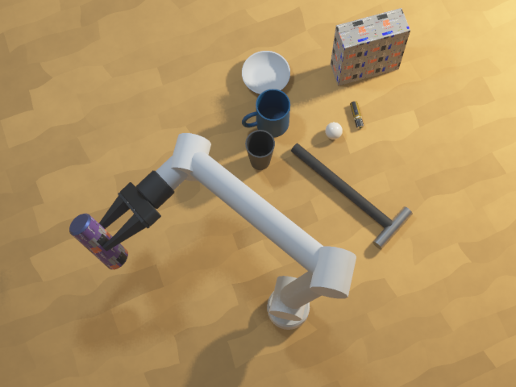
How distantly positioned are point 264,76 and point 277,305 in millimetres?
600

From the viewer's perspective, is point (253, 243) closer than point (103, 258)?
No

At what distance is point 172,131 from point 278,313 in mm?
532

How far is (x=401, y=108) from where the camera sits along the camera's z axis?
2281 mm

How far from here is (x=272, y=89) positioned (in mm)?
2188

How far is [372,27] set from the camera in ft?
6.997

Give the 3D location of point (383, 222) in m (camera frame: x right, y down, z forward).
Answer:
(0.281, 0.064, 2.166)

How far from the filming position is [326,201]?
7.240 ft

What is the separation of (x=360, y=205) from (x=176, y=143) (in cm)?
47.3

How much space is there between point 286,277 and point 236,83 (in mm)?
540

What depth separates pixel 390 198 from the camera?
7.246 feet

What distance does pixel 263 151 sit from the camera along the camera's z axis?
2.239m

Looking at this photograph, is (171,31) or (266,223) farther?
(171,31)

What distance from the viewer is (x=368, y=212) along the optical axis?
2178 millimetres

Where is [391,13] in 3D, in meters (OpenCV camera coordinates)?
(0.296, -0.400, 2.144)

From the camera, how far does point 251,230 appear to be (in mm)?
2185

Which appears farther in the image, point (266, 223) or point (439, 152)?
point (439, 152)
